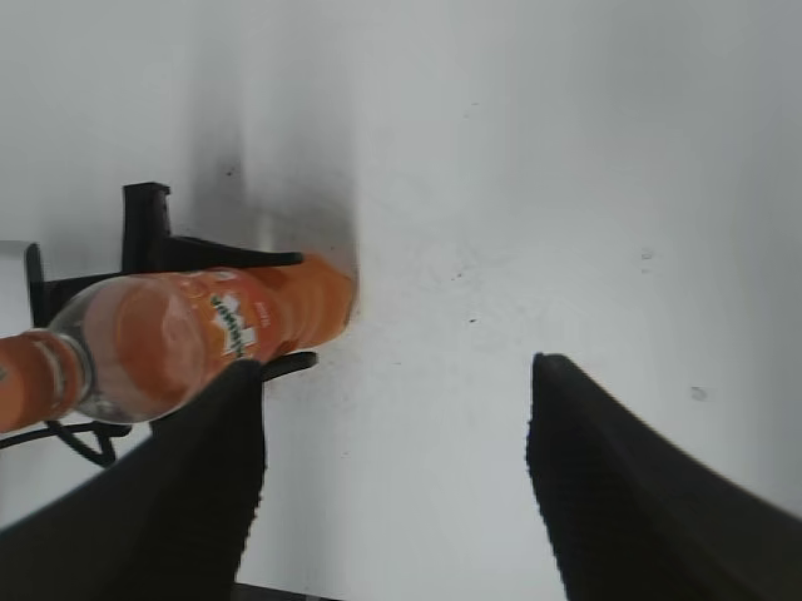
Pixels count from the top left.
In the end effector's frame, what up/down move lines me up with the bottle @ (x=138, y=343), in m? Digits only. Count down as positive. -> 0.042
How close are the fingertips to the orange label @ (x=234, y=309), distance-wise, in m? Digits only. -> 0.163
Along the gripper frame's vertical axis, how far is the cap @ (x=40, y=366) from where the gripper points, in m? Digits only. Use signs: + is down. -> 0.032
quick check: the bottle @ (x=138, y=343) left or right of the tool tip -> left
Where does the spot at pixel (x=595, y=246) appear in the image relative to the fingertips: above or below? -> above
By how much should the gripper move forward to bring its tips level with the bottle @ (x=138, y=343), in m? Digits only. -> 0.099
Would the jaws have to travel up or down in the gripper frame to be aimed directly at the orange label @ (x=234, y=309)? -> down
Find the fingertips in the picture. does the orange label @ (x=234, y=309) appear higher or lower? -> higher
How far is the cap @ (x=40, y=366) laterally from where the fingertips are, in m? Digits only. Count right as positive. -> -0.110
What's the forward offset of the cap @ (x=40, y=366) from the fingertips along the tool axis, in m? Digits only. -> 0.068
